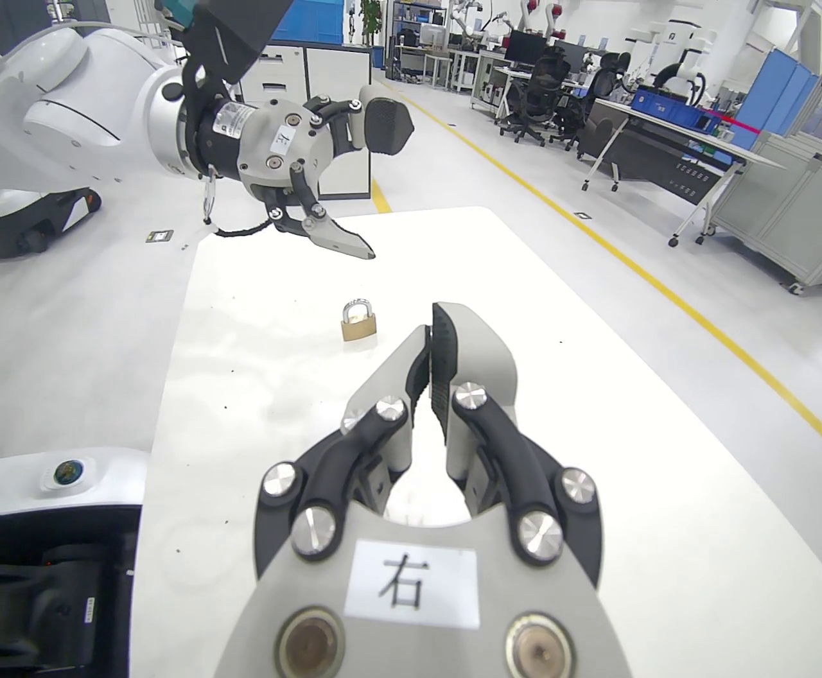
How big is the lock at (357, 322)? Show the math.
Actual size: about 5.0 cm
Opposite edges: (355, 300), (360, 338)
Apparent size = sqrt((360 - 355)^2 + (338 - 300)^2) = 38 px
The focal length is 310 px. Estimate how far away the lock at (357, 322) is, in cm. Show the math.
Distance from the camera = focal length * actual size / apparent size = 310 * 5.0 / 38 = 40.8 cm
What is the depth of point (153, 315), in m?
1.33
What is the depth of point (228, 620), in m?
0.20
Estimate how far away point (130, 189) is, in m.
2.22
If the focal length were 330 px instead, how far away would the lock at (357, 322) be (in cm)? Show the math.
Distance from the camera = focal length * actual size / apparent size = 330 * 5.0 / 38 = 43.4 cm
